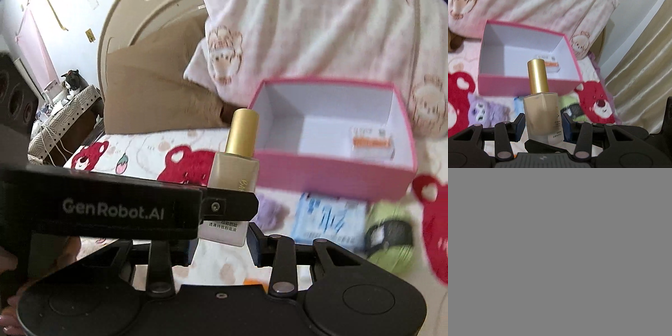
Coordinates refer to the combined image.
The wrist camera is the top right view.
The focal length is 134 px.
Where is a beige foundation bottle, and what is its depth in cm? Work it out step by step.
Position in the image: (543, 116)
Edges: (523, 103), (558, 99)
Size in the image = sqrt((558 - 523)^2 + (103 - 99)^2) = 35 px
Actual size: about 3.9 cm
Depth = focal length * actual size / size in the image = 134 * 3.9 / 35 = 14.9 cm
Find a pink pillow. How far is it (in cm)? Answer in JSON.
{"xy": [527, 2], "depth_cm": 36.9}
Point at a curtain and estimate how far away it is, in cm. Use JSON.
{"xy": [647, 65], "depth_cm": 64.9}
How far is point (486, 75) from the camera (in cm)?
26.3
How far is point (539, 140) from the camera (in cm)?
13.5
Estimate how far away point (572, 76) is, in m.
0.427
